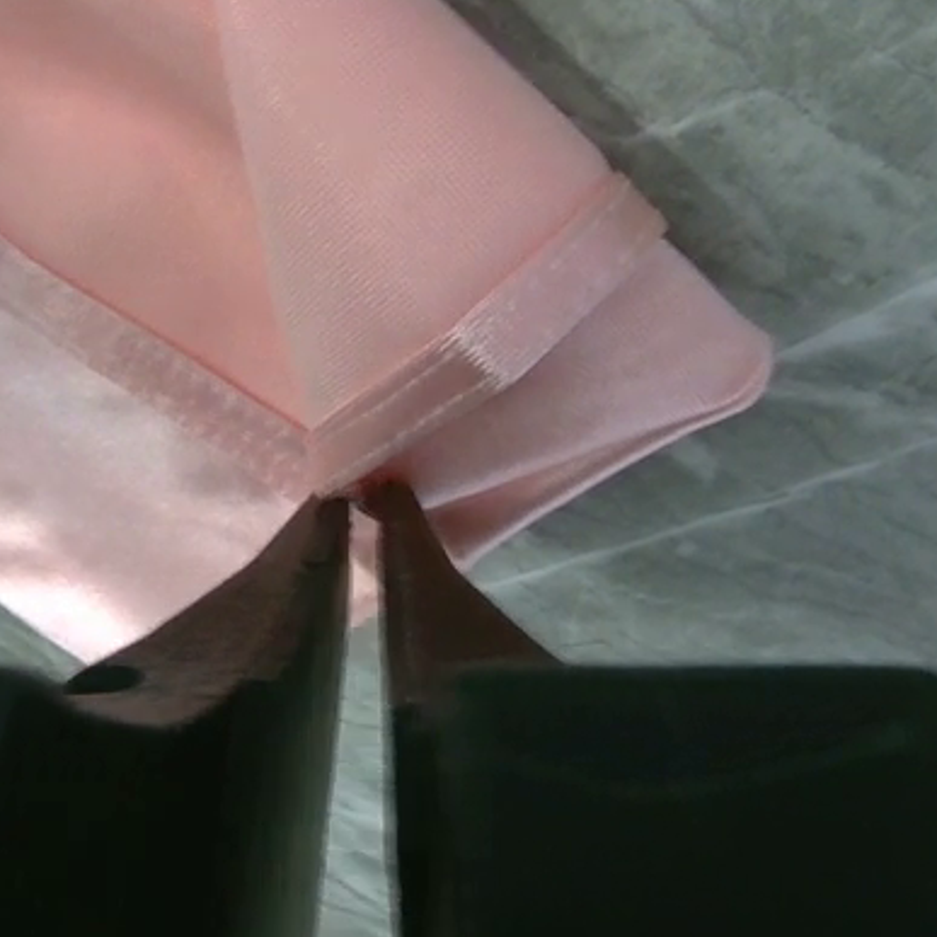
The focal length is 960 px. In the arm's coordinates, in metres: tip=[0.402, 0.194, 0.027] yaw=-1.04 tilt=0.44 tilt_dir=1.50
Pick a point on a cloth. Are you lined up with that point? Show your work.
Cloth: at (131, 223)
Where the gripper would land: (381, 475)
Error right in the picture ≈ -0.035 m
Error up in the picture ≈ 0.041 m
Picture right, in the arm's axes = (cos(yaw), sin(yaw)) = (cos(-1.04), sin(-1.04)) = (0.506, -0.862)
Picture up, in the arm's axes = (-sin(yaw), cos(yaw)) = (0.862, 0.506)
Move = error right × picture right + error up × picture up = -0.035 × (0.506, -0.862) + 0.041 × (0.862, 0.506) = (0.018, 0.051) m
Target = tip + move = (0.402, 0.194) + (0.018, 0.051) = (0.420, 0.245) m
Distance to move = √(0.018² + 0.051²) = 0.054 m
Lined up (within 0.02 m)? 0.054 ≥ 0.02, so no
